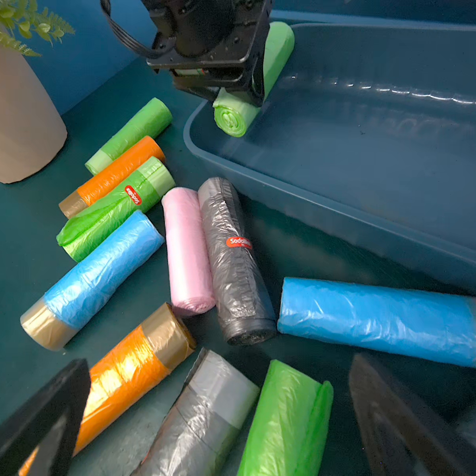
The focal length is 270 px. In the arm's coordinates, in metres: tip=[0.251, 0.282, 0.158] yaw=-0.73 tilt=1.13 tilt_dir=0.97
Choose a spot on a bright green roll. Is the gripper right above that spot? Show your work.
Bright green roll: pixel (285, 416)
Spot straight below the gripper: (256, 413)
Error right in the image: about 0.019 m
Error up in the image: about -0.002 m
Image right, in the arm's axes = (cos(yaw), sin(yaw)) = (cos(-0.73), sin(-0.73)) = (0.745, -0.667)
Image up, in the arm's axes = (-sin(yaw), cos(yaw)) = (0.667, 0.745)
Move = error right * image right + error up * image up = 0.019 * (0.745, -0.667) + (-0.002) * (0.667, 0.745) = (0.013, -0.014) m
New position = tip + move = (0.251, 0.282) + (0.013, -0.014) = (0.264, 0.268) m
Distance to move = sqrt(0.013^2 + (-0.014)^2) = 0.019 m
Lined up (within 0.02 m)? 0.019 < 0.02, so yes
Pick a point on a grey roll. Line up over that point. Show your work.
Grey roll: pixel (199, 416)
Spot straight below the gripper: (256, 413)
Error right in the image: about -0.038 m
Error up in the image: about -0.002 m
Image right, in the arm's axes = (cos(yaw), sin(yaw)) = (cos(-0.73), sin(-0.73)) = (0.745, -0.667)
Image up, in the arm's axes = (-sin(yaw), cos(yaw)) = (0.667, 0.745)
Move = error right * image right + error up * image up = -0.038 * (0.745, -0.667) + (-0.002) * (0.667, 0.745) = (-0.030, 0.024) m
New position = tip + move = (0.251, 0.282) + (-0.030, 0.024) = (0.221, 0.306) m
Distance to move = sqrt((-0.030)^2 + 0.024^2) = 0.038 m
Lined up before the move (within 0.02 m)? 0.038 >= 0.02, so no
